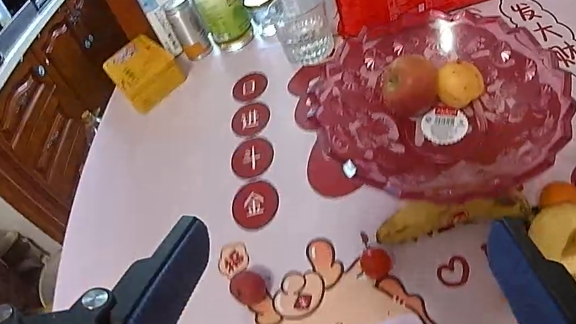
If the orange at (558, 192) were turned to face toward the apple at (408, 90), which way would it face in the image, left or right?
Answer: left
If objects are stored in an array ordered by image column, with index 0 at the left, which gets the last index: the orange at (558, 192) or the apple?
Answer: the orange
